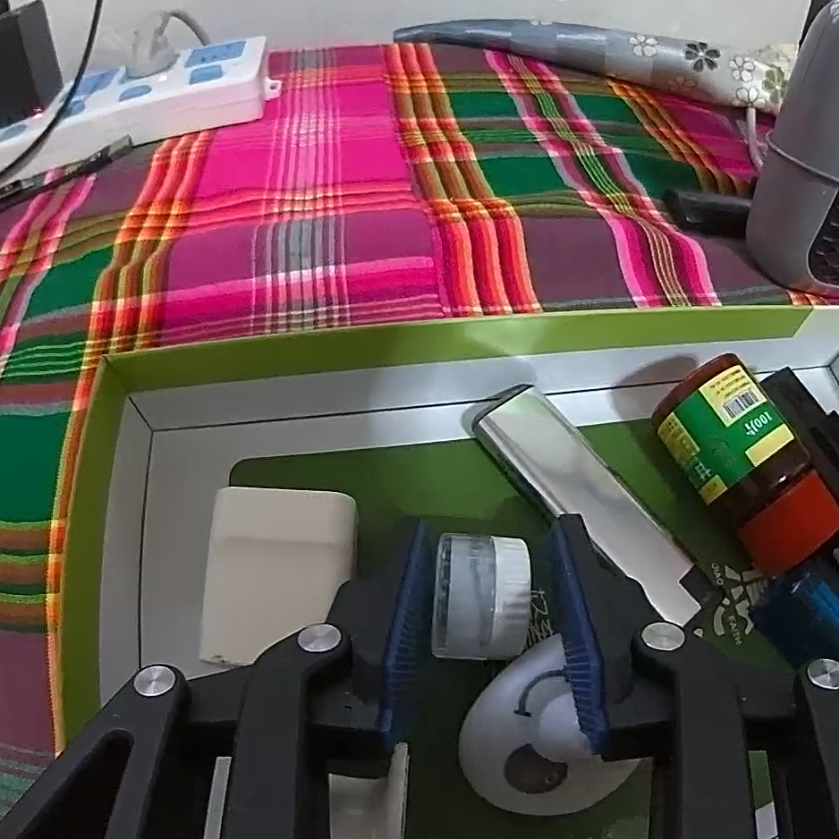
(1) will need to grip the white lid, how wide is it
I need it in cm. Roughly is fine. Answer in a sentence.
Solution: From the image, the width of the white lid is estimated at 2 centimetres.
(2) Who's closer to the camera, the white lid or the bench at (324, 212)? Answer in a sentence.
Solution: Of the white lid and the bench, nearest the camera position is the white lid.
